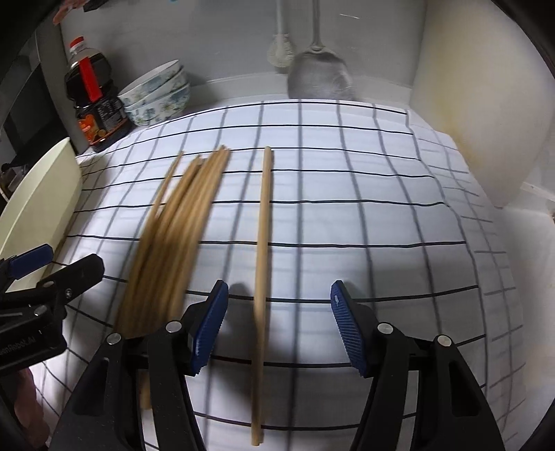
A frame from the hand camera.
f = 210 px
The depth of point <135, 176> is 21.1 cm.
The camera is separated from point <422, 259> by 12.9 cm.
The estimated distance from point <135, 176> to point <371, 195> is 25.9 cm.
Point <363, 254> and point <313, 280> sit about 4.0 cm from each other.
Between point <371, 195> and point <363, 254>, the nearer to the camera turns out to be point <363, 254>.
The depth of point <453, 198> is 15.9 cm.
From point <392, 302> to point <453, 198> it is 13.8 cm.
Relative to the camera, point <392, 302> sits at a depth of 11.8 cm.
